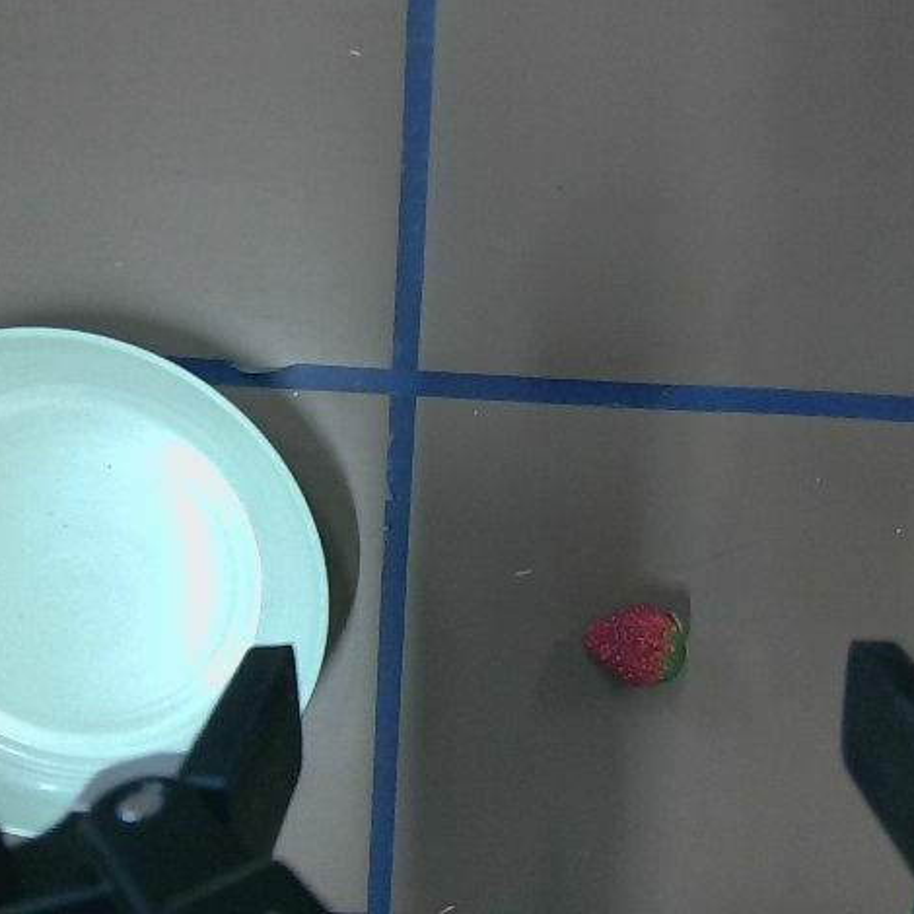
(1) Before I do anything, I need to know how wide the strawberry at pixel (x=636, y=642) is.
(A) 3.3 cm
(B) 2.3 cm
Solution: A
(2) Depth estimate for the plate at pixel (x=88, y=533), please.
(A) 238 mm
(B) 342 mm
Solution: B
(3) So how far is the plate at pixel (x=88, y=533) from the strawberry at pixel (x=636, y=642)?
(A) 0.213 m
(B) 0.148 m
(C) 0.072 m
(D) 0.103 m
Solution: A
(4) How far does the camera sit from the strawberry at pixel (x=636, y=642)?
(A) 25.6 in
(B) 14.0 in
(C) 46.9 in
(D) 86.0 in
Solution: B
